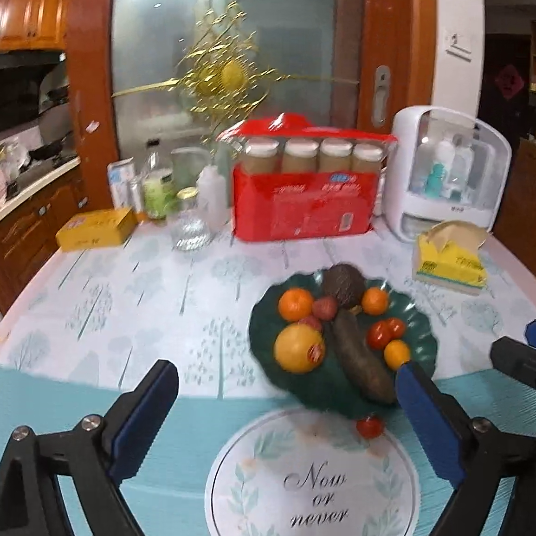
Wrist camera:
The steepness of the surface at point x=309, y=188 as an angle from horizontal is 84 deg.
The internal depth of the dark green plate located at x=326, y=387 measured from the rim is 19 mm.
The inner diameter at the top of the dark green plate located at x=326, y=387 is 225 mm.
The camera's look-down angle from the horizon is 35 deg.
